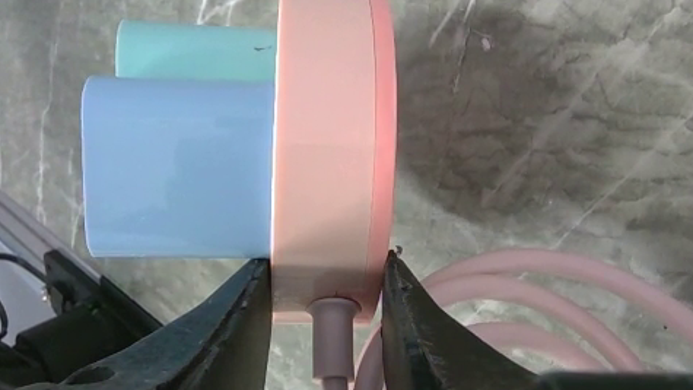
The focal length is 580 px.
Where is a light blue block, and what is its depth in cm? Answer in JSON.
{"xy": [175, 149], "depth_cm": 12.6}
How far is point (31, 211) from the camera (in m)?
0.530
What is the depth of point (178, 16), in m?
0.304
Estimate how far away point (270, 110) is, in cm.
12.9
